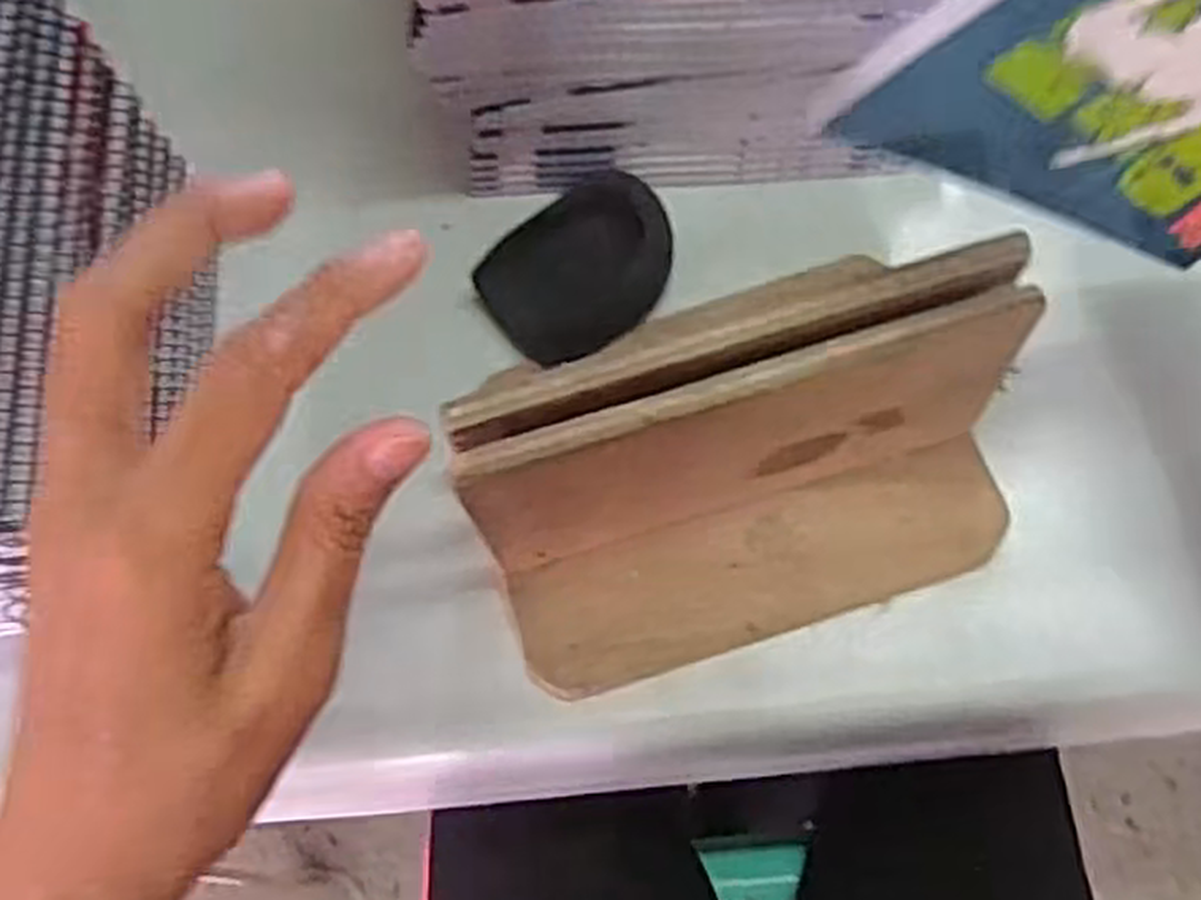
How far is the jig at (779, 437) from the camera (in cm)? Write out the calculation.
Edge pixels: (459, 498), (1046, 304)
Actual span: about 21.9 cm
Span in pixels = sqrt((1046 - 459)^2 + (498 - 304)^2) = 618 px
Focal length: about 1090 px
Distance = focal length * actual span / span in pixels = 1090 * 21.9 / 618 = 38.6 cm
